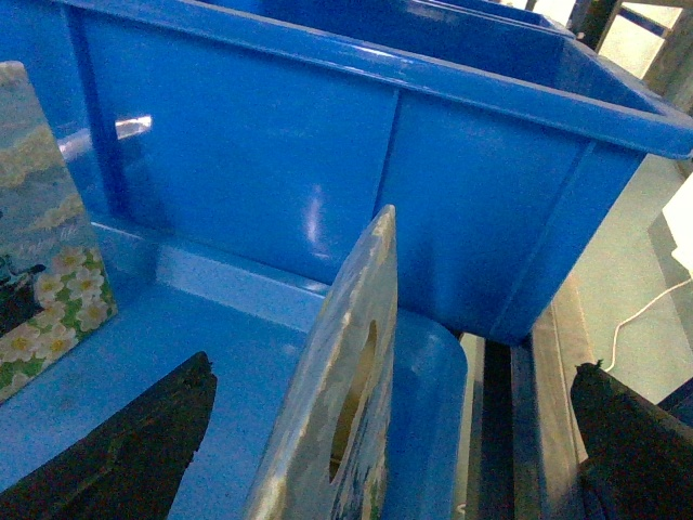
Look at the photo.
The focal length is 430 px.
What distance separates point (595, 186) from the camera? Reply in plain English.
Its depth is about 0.221 m.
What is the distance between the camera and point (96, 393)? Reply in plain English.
Roughly 0.242 m.
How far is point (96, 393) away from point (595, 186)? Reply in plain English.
Roughly 0.290 m.
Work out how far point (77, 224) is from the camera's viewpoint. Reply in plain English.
Maybe 0.240 m.
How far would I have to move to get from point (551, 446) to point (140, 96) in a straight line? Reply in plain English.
About 0.307 m.
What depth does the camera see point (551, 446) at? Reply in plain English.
The camera is 0.232 m from point (551, 446).
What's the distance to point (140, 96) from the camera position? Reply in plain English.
Close to 0.257 m.
